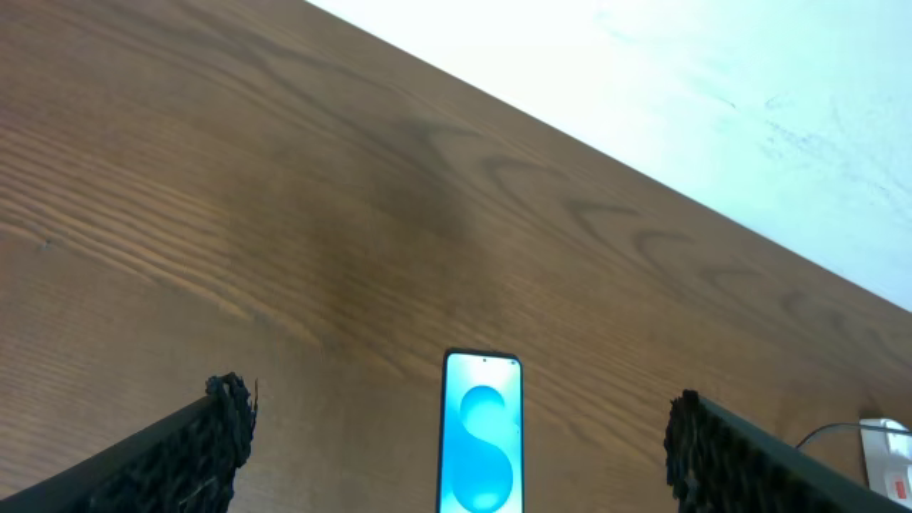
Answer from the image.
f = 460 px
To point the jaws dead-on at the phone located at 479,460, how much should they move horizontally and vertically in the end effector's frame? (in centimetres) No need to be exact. 2 to the right, 25 down
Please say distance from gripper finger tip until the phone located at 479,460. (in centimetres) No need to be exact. 33
